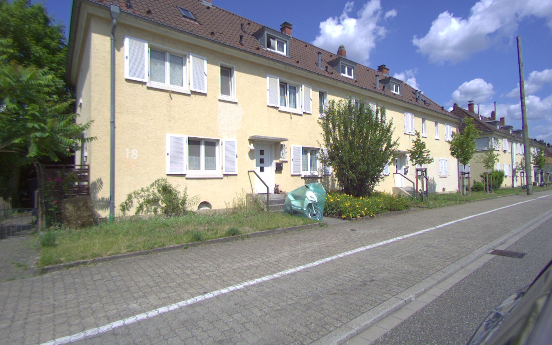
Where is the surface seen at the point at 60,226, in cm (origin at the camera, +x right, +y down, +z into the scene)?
(-554, 143, 747)

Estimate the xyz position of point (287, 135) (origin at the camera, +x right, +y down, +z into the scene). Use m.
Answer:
(0.68, -1.50, 13.03)

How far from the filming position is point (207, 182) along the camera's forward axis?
34.6 feet

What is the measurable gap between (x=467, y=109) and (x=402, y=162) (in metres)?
23.7

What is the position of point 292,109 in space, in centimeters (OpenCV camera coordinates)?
(92, -267, 1321)

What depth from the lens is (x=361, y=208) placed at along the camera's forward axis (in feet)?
32.2

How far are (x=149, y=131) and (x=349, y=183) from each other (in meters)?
7.68

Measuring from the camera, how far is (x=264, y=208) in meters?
10.5

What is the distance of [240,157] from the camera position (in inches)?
452

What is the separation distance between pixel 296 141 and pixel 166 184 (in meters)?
6.30

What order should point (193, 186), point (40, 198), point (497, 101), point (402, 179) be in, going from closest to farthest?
point (40, 198) → point (193, 186) → point (402, 179) → point (497, 101)

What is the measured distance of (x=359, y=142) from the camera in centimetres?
1133

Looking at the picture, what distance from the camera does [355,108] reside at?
498 inches

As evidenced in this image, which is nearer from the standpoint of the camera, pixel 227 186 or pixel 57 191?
pixel 57 191

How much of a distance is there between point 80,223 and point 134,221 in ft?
4.53

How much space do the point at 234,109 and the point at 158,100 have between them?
115 inches

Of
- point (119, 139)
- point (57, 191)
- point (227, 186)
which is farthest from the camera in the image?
point (227, 186)

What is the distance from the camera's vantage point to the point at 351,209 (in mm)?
9671

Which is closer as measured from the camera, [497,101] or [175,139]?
[175,139]

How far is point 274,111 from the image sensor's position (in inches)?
497

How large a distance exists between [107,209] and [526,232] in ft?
37.9

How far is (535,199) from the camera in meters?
16.7

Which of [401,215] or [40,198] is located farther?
[401,215]
